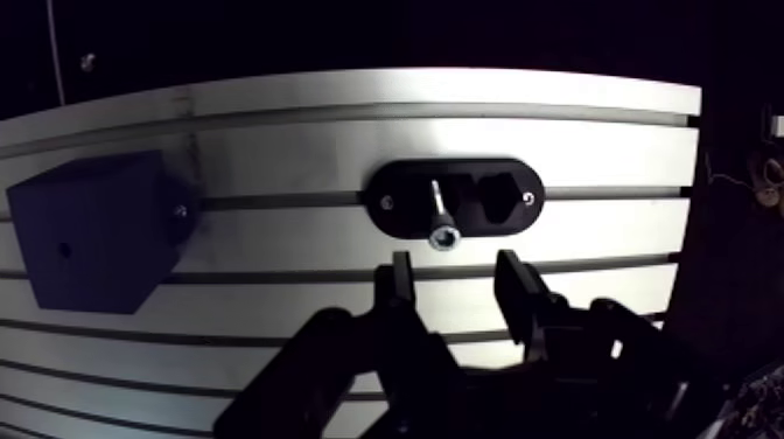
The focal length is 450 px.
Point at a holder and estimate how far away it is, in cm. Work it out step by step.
Location: (467, 175)
Opposite edges: (362, 200), (545, 196)
Apparent size = √((545 − 362)² + (200 − 196)²) = 183 px
Real size ≈ 10.7 cm
Distance from the camera = focal length × real size ÷ apparent size = 450 × 10.7 ÷ 183 = 26.3 cm
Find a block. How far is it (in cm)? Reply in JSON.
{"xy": [98, 234], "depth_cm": 19.4}
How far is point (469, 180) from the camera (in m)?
0.247
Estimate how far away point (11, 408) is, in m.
0.339
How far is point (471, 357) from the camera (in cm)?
30.0
